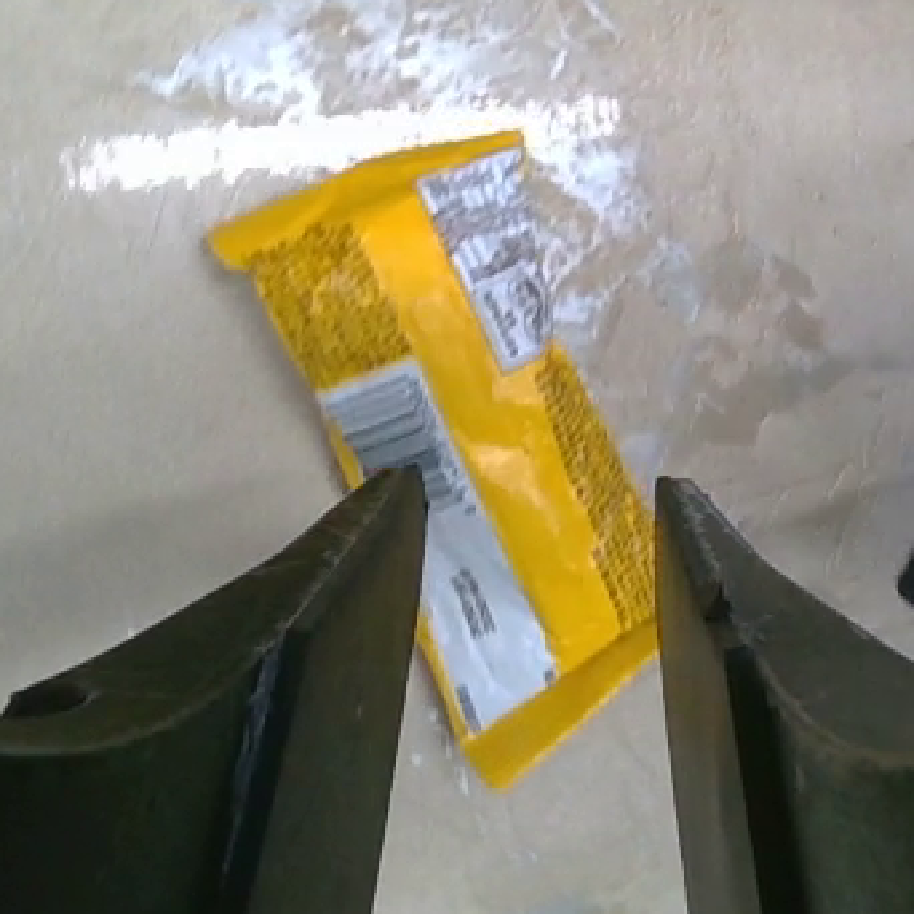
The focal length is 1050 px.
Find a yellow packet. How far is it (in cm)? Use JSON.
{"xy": [396, 271], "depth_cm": 19.8}
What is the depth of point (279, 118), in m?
0.209
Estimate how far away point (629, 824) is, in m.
0.248
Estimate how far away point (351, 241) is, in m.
0.194
